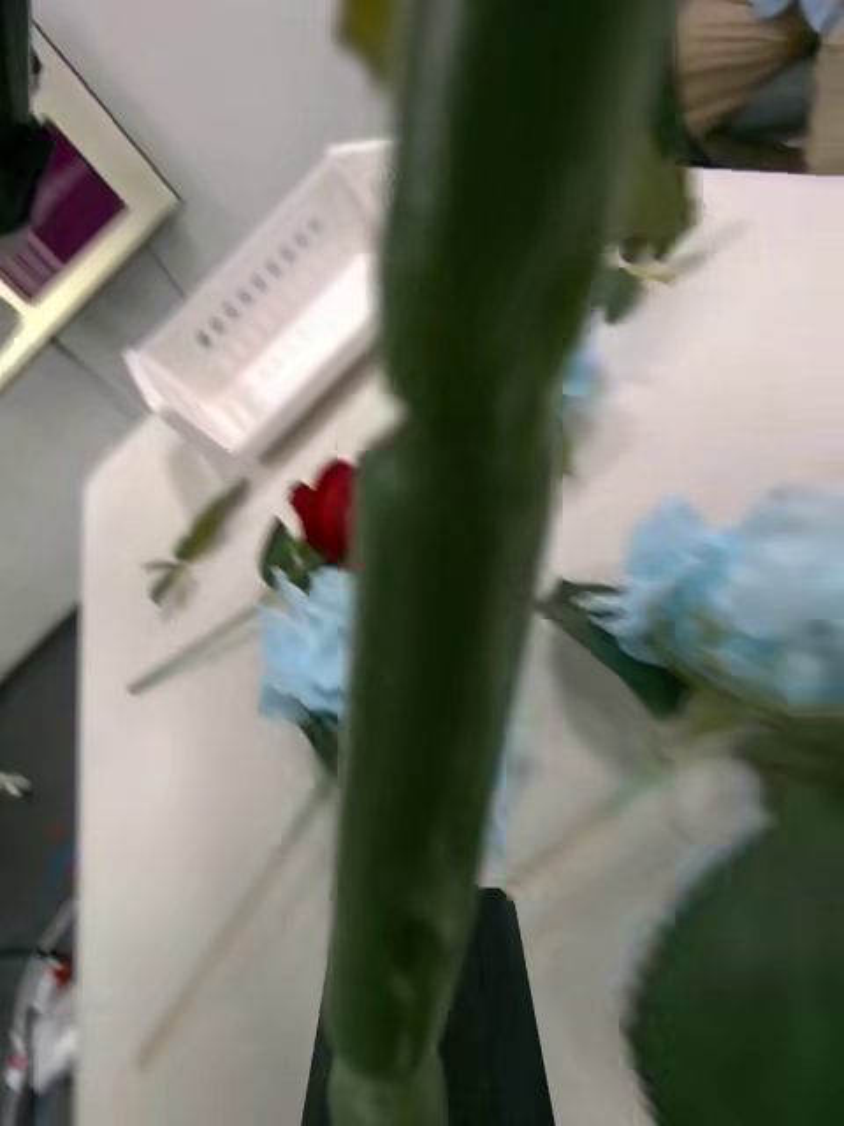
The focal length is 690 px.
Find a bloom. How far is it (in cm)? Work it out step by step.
Pixel: (326, 514)
Edges: (318, 552), (323, 468)
Size in pixels = √((323 - 318)² + (552 - 468)²) = 84 px
Real size ≈ 6.1 cm
Distance from the camera = focal length · real size / size in pixels = 690 · 6.1 / 84 = 50.1 cm
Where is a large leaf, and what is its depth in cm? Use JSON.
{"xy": [660, 694], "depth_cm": 29.3}
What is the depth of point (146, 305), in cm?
216.3
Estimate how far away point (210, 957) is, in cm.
38.5
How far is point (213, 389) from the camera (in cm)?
87.9
